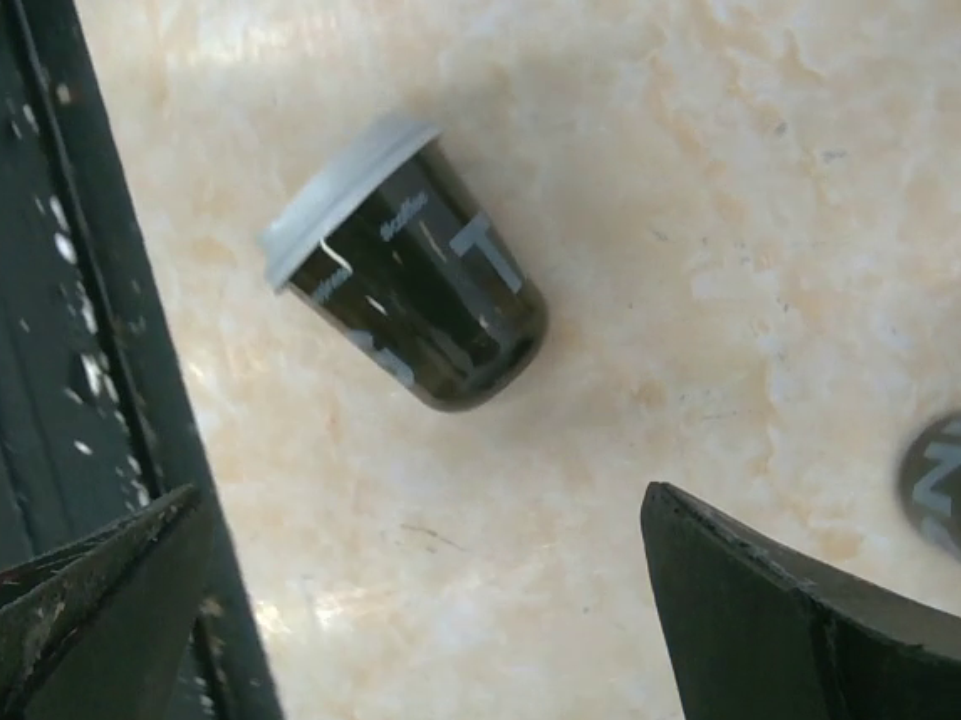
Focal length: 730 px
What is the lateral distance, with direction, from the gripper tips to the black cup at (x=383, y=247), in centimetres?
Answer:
Left 1.7 centimetres
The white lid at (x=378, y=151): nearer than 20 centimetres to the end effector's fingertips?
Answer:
Yep
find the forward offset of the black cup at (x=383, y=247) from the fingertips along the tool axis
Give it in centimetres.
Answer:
12.4 centimetres
